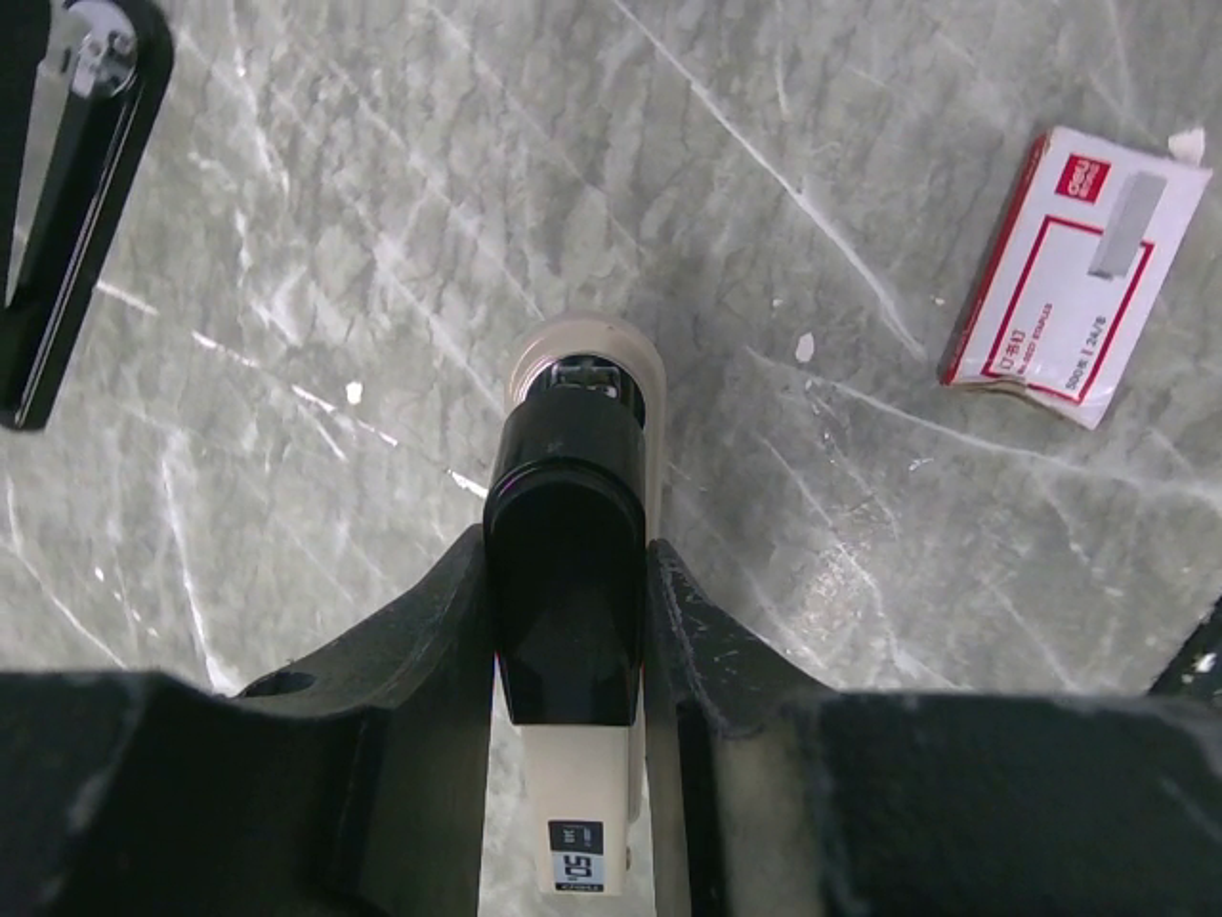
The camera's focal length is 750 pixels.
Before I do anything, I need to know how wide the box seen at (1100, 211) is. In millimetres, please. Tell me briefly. 41mm
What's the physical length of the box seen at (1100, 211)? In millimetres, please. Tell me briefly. 64mm.
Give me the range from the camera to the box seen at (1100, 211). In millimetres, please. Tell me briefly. Around 185mm.
